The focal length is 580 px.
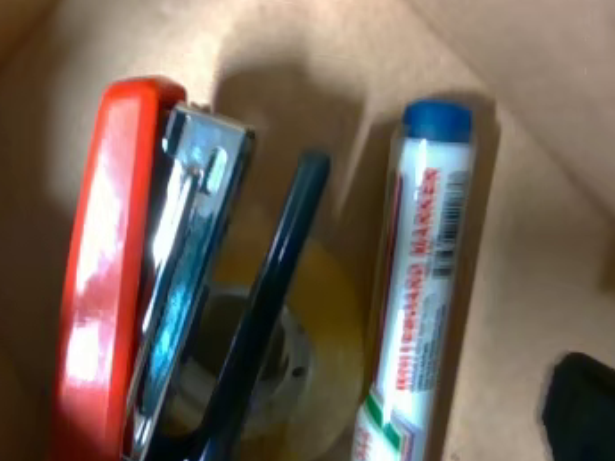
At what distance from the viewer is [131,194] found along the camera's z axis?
90 mm

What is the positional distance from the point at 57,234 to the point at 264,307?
6.7 centimetres

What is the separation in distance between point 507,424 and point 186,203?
9.2cm

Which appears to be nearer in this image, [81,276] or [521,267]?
[81,276]

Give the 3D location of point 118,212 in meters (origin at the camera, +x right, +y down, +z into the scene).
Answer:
(-0.030, -0.003, 0.090)

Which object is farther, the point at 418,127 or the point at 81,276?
the point at 418,127

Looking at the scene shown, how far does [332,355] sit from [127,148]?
0.208 feet

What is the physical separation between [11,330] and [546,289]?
128 mm

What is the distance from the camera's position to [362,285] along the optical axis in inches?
5.22

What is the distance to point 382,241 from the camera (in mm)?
126

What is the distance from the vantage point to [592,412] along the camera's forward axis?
0.293 ft

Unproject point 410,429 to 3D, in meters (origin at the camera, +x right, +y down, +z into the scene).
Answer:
(0.021, 0.042, 0.128)

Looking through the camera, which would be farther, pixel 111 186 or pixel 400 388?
pixel 400 388

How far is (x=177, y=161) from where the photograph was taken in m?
0.091

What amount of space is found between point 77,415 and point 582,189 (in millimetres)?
107

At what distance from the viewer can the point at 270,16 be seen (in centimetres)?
12.2

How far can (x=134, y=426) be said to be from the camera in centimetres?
9.5

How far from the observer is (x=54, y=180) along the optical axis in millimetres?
133

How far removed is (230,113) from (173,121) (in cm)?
3.7

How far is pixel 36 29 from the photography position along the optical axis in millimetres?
125

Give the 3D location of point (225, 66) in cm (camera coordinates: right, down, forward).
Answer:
(-1.8, -3.6, 12.5)
